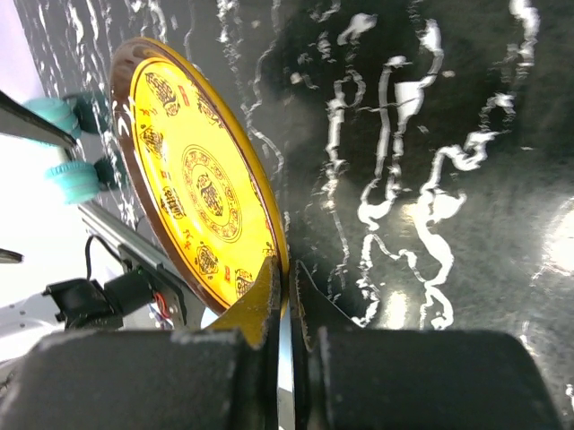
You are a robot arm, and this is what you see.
- pixel of the plate: (202, 188)
- range to the surface at (318, 192): 26 centimeters.
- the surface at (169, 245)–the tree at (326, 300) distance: Not in this picture.
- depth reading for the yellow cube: Can't see any yellow cube.
- viewer distance to the surface at (80, 241): 78 centimeters.
